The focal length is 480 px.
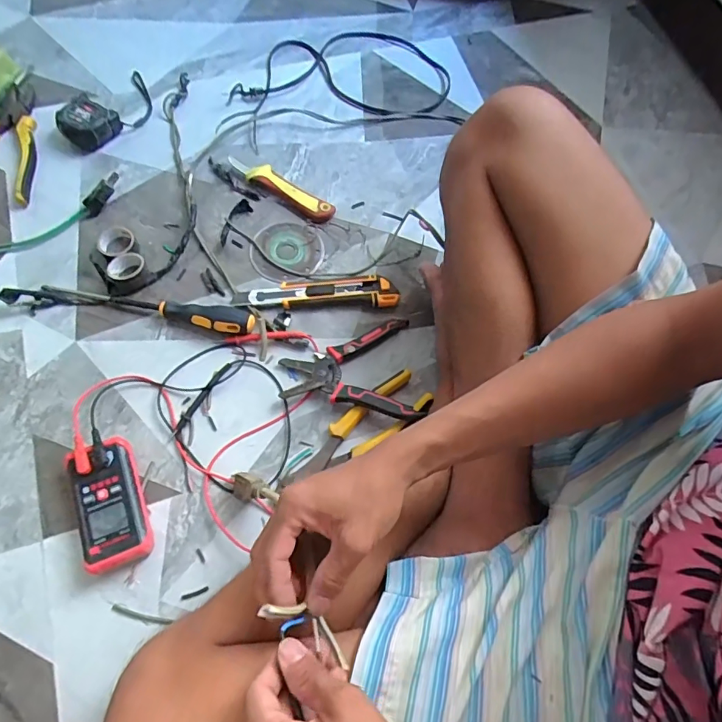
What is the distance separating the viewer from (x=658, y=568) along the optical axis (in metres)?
0.340

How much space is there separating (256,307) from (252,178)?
19.6 centimetres

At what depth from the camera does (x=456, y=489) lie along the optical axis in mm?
444

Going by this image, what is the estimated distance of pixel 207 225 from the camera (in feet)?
2.077

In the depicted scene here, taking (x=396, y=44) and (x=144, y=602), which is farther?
(x=396, y=44)

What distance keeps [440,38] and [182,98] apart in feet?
1.397

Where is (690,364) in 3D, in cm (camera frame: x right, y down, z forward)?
(22.8, 0.3, 33.5)

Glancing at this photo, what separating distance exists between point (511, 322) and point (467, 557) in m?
0.212

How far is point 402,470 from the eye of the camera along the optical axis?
1.153 feet

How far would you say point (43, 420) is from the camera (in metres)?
0.521

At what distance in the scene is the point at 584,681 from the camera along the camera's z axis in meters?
0.330

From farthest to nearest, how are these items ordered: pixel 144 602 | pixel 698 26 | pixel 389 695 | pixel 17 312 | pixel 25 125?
pixel 698 26, pixel 25 125, pixel 17 312, pixel 144 602, pixel 389 695

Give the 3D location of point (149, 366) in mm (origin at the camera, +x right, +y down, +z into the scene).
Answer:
(-240, 6, 548)

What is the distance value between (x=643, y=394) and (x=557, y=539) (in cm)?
12.9

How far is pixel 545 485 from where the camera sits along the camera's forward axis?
1.510ft

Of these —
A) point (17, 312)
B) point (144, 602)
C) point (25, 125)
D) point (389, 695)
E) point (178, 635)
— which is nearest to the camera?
point (389, 695)

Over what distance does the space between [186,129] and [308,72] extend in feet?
0.691

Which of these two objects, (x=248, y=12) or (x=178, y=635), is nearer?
(x=178, y=635)

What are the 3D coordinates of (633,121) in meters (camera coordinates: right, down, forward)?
(0.437, -0.385, 0.776)

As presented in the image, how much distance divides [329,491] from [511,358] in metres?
0.220

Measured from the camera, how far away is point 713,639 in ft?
1.007

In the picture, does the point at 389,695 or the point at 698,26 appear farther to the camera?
the point at 698,26

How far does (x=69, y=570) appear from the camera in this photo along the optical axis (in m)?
0.466
